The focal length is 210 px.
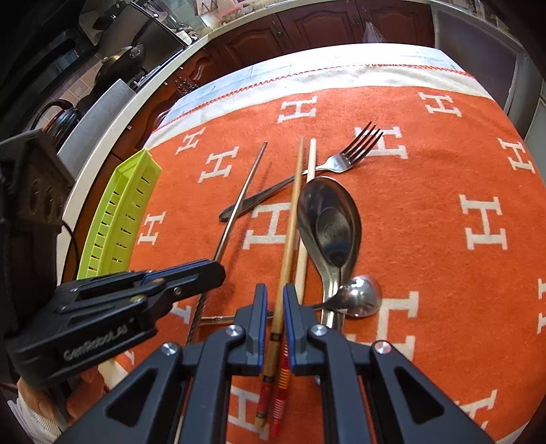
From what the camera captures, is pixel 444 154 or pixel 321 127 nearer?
pixel 444 154

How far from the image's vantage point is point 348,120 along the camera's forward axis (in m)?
0.18

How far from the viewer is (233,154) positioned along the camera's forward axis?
0.22 m

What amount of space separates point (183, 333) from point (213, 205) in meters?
0.13

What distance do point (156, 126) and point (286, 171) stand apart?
570 mm

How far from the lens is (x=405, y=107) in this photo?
0.515 feet

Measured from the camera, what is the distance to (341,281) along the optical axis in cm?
12.4

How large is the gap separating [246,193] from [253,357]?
14.7 cm

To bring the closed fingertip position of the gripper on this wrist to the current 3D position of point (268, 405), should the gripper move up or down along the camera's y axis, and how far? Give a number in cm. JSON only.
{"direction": "down", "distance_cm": 7.5}

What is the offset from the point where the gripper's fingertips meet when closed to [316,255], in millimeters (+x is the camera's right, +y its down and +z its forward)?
(26, -24, 3)

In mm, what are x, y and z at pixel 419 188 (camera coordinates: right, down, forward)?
(110, -36, 127)

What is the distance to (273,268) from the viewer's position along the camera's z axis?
0.15m

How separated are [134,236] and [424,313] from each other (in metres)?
0.32

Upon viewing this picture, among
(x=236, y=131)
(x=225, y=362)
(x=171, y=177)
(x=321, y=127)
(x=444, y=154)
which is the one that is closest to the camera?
(x=225, y=362)

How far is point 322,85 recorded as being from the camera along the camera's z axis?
0.711 ft

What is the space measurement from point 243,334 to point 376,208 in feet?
0.39

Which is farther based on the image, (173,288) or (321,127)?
(321,127)

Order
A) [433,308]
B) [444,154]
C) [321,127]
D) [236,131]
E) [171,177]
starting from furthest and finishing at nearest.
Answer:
[171,177] → [236,131] → [321,127] → [444,154] → [433,308]

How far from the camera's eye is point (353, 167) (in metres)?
0.16

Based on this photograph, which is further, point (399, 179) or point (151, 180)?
point (151, 180)

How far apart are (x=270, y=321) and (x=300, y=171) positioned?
0.12 meters

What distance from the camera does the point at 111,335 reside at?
58 millimetres

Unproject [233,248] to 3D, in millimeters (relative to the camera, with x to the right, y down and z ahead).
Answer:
(-34, 11, 171)

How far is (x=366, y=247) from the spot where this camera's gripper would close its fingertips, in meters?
0.07

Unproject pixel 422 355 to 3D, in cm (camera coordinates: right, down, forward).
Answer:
(9.1, 7.3, 8.8)

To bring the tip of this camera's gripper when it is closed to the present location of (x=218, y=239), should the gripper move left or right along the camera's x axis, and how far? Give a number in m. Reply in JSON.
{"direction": "left", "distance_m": 0.051}

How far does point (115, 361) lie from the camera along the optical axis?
0.18m
